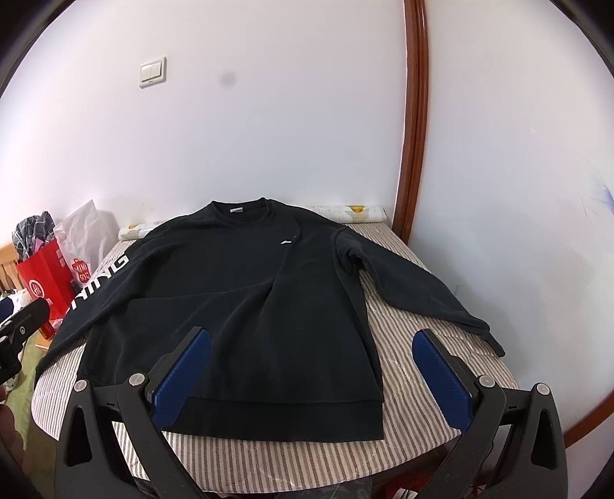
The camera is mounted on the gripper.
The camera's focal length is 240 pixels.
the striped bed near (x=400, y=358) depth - 30 centimetres
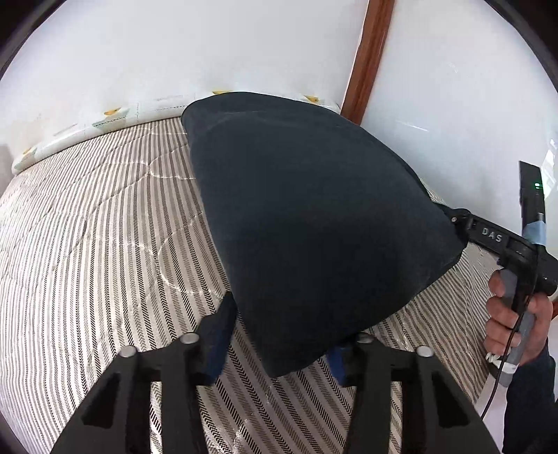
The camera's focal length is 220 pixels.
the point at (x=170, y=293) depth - 14 centimetres
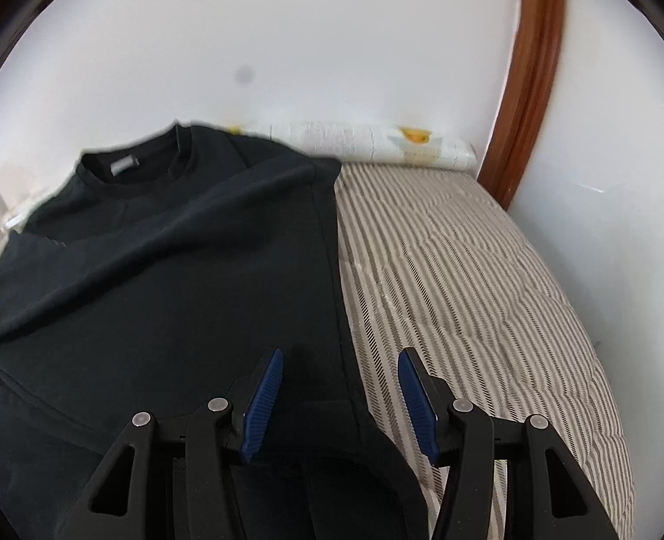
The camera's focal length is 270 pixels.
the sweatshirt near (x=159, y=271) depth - 16 centimetres
